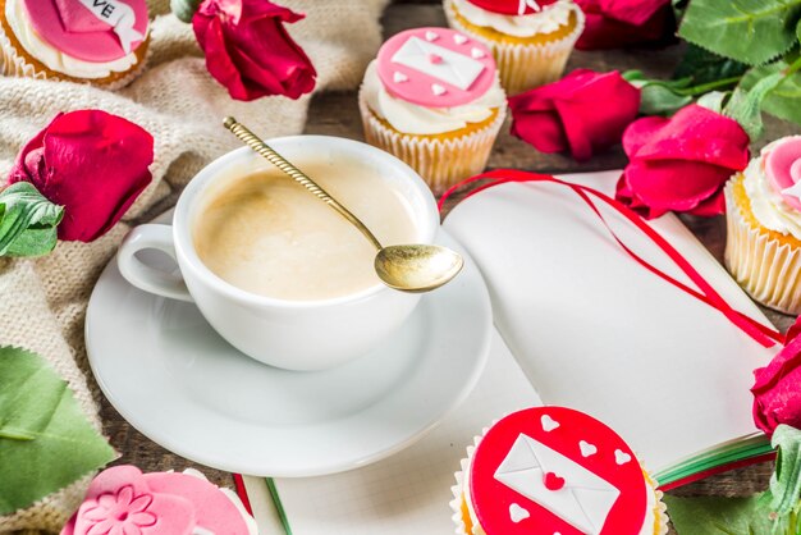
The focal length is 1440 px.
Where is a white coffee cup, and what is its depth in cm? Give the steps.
Location: (275, 315)
Opposite edges: (119, 269), (431, 241)
Apparent span = √((431 - 119)² + (269 - 241)²) = 313 px
Physical span ≈ 11.9 cm
Distance = focal length × physical span / apparent span = 1440 × 11.9 / 313 = 54.7 cm
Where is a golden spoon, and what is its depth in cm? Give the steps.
Location: (387, 260)
Opposite edges: (223, 122), (443, 283)
Apparent span = √((443 - 223)² + (283 - 122)²) = 273 px
Physical span ≈ 10.5 cm
Distance = focal length × physical span / apparent span = 1440 × 10.5 / 273 = 55.4 cm
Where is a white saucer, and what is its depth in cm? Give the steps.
Location: (282, 402)
Opposite edges: (97, 379), (477, 379)
Apparent span = 477 - 97 = 380 px
Physical span ≈ 14.7 cm
Distance = focal length × physical span / apparent span = 1440 × 14.7 / 380 = 55.7 cm
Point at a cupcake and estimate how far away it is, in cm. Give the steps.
Location: (434, 104)
Opposite edges: (406, 31), (463, 178)
Apparent span = √((463 - 406)² + (178 - 31)²) = 158 px
Physical span ≈ 7.2 cm
Distance = focal length × physical span / apparent span = 1440 × 7.2 / 158 = 65.6 cm
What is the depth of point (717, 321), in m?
0.617
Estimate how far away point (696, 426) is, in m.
0.573
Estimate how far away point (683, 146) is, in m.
0.640
